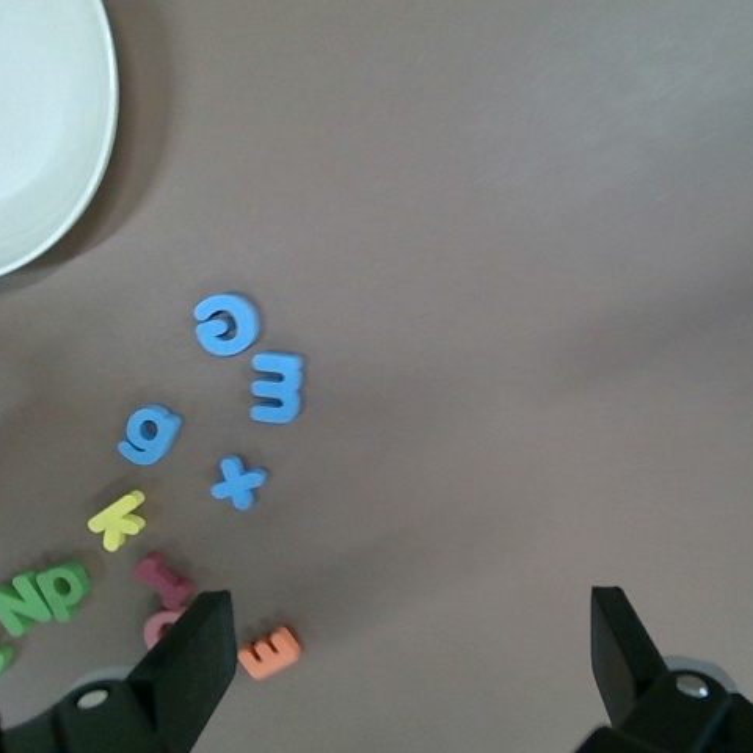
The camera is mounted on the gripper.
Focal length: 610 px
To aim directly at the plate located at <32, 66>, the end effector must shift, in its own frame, up.
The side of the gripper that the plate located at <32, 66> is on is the left.
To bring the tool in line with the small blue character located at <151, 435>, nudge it left.
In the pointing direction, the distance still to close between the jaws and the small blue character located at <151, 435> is 17 cm.
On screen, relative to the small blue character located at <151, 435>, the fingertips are lower.
